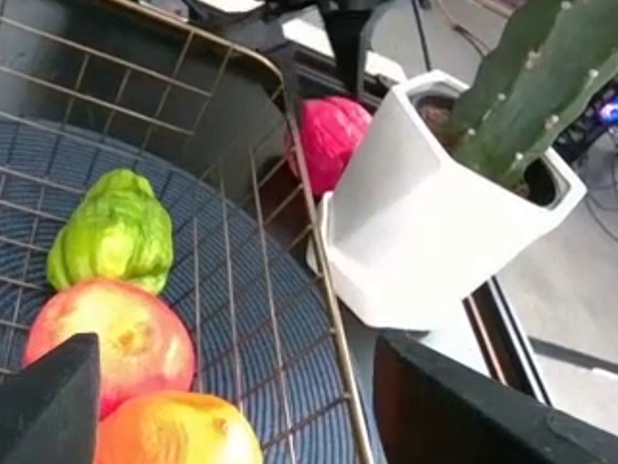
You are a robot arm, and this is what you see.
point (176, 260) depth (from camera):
399mm
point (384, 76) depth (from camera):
752mm
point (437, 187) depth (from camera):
392mm
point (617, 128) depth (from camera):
3741mm
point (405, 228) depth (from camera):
418mm
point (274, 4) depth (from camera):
444mm
